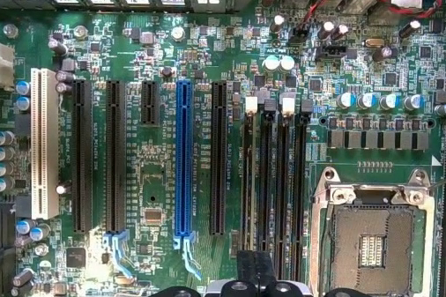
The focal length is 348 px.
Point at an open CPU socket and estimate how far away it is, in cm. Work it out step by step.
Pixel: (376, 247)
Opposite edges: (310, 234), (433, 239)
Apparent size = √((433 - 310)² + (239 - 234)²) = 123 px
Real size ≈ 7.6 cm
Distance from the camera = focal length · real size / apparent size = 348 · 7.6 / 123 = 21.5 cm
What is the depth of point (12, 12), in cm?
20.3
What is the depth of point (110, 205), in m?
0.202
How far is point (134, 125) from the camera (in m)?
0.208
